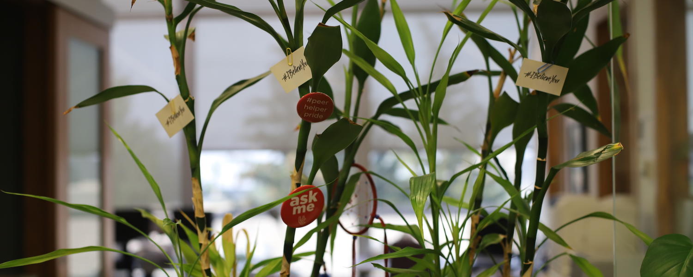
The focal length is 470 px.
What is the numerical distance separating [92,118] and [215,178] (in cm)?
156

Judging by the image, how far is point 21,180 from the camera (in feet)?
9.30

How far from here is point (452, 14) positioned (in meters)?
0.65

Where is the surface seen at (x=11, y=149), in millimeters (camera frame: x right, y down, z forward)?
(-2013, 68, 2832)

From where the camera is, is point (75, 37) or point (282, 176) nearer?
point (75, 37)

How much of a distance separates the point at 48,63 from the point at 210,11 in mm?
2015

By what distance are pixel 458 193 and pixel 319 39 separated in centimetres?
422

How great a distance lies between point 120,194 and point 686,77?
467 cm

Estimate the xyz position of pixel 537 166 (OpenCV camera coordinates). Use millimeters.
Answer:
(296, 44, 728)

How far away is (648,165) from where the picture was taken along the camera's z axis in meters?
1.22

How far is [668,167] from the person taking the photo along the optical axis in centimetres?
116

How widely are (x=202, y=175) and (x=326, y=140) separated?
400 centimetres

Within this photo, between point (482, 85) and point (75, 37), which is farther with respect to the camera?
point (482, 85)

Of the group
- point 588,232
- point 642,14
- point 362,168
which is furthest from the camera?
point 588,232

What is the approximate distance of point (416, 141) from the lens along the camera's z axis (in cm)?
445

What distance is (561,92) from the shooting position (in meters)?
0.70

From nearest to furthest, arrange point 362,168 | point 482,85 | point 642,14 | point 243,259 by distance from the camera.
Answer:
1. point 362,168
2. point 642,14
3. point 243,259
4. point 482,85

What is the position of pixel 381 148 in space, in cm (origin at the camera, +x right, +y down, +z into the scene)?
(34, 10, 454)

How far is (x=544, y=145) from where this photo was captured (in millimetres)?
705

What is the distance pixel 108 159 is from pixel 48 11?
1.04 meters

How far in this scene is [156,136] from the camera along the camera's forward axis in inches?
182

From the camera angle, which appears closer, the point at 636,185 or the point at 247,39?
the point at 636,185

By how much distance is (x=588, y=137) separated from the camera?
148 inches
